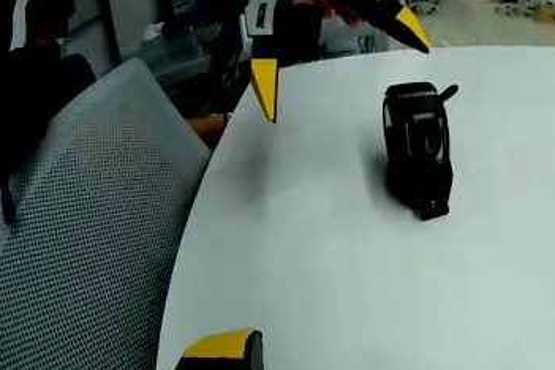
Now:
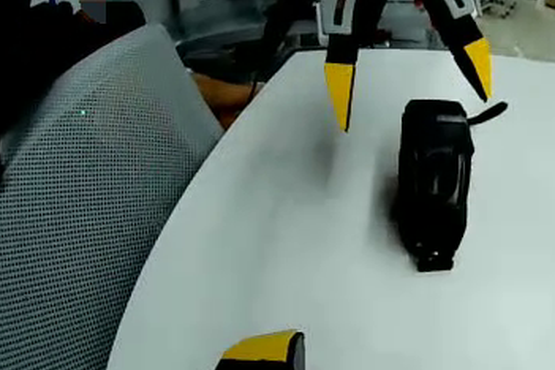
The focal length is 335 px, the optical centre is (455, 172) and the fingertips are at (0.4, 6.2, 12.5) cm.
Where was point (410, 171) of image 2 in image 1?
[401, 139]
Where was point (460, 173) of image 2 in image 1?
[443, 133]
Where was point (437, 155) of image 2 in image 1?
[422, 121]
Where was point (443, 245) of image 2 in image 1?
[438, 195]
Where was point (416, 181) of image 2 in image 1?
[409, 145]
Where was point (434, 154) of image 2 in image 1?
[420, 120]
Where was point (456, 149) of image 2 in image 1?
[436, 114]
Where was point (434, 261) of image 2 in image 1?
[433, 209]
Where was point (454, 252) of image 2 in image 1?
[447, 199]
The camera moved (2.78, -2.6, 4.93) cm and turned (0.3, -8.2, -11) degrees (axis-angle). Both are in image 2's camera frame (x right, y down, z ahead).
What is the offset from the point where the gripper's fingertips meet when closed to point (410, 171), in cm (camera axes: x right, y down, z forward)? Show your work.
In image 1: (401, 139)
Lens distortion: small
Without the rotation = (401, 139) rotated by (-0.3, 8.2, 11) degrees = (456, 136)
Parallax in x = 456 - 410 = 46 px
Pixels from centre = 456 - 455 = 1 px
Depth = (focal length * move right - pixels from centre * move ahead) / parallax = (335 * 2.78 - 1 * 4.93) / 46 = (931.3 - 4.93) / 46 = 926.37 / 46 = 20.1 cm
Right of the camera = (x - centre x) * depth / focal length = (410 - 455) * 20.1 / 335 = -2.7 cm
Down from the camera = (y - centre y) * depth / focal length = (171 - 172) * 20.1 / 335 = -0.1 cm
Offset = (right, down, depth) - fingertips = (-2.7, -0.1, 20.1) - (0.4, 6.2, 12.5) = (-3.1, -6.3, 7.6) cm
Between the fingers? no
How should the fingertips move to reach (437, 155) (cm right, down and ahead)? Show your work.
In image 1: (422, 121)
Lens distortion: small
Without the rotation = (422, 121) rotated by (-0.3, 8.2, 11) degrees = (480, 122)
Parallax in x = 480 - 437 = 43 px
Pixels from centre = 480 - 455 = 25 px
Depth = (focal length * move right - pixels from centre * move ahead) / parallax = (335 * 2.78 - 25 * 4.93) / 43 = (931.3 - 123.25) / 43 = 808.05 / 43 = 18.8 cm
Right of the camera = (x - centre x) * depth / focal length = (437 - 455) * 18.8 / 335 = -1.0 cm
Down from the camera = (y - centre y) * depth / focal length = (155 - 172) * 18.8 / 335 = -1.0 cm
Offset = (right, down, depth) - fingertips = (-1.0, -1.0, 18.8) - (0.4, 6.2, 12.5) = (-1.4, -7.2, 6.3) cm
Between the fingers? no
